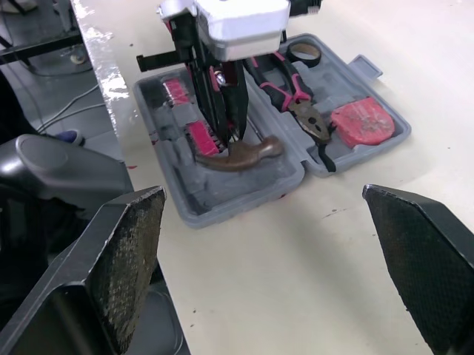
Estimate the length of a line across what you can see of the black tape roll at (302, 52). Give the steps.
Actual size ≈ 4.1 cm
Edges: (287, 48), (320, 58)
Size in the image = √((320 - 287)² + (58 - 48)²) = 34 px
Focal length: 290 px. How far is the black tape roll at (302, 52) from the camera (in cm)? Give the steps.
Distance = focal length × actual size / size in the image = 290 × 4.1 / 34 = 35.0 cm
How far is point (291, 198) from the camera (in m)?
0.267
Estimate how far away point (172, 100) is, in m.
0.317
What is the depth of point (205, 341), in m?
0.210
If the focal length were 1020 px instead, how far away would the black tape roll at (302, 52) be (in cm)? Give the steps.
Distance = focal length × actual size / size in the image = 1020 × 4.1 / 34 = 123.0 cm
